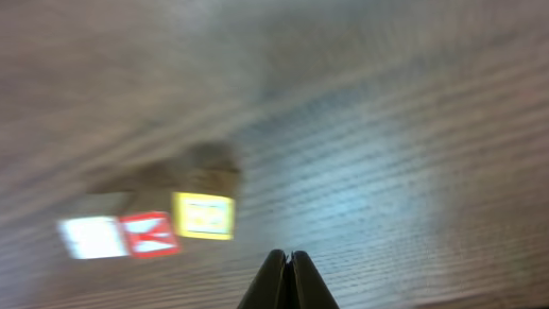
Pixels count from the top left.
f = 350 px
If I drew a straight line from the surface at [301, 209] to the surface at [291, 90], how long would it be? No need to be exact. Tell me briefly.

Best guess: 8 cm.

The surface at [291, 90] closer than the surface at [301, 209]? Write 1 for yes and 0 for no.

1

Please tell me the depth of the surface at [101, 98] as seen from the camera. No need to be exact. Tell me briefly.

Its depth is about 20 cm.

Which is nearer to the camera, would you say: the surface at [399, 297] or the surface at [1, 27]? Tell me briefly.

The surface at [1, 27] is nearer the lens.

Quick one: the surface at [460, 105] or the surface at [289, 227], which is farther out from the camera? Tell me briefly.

It would be the surface at [289, 227].

